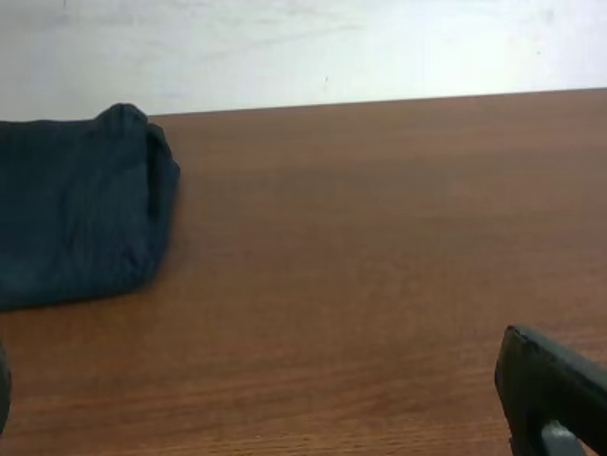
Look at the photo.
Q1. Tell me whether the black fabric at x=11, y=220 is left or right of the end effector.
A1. left

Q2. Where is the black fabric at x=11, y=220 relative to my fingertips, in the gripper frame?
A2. left by 18.0 cm, down by 11.9 cm and forward by 24.6 cm

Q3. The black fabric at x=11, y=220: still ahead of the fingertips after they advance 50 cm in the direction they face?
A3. no

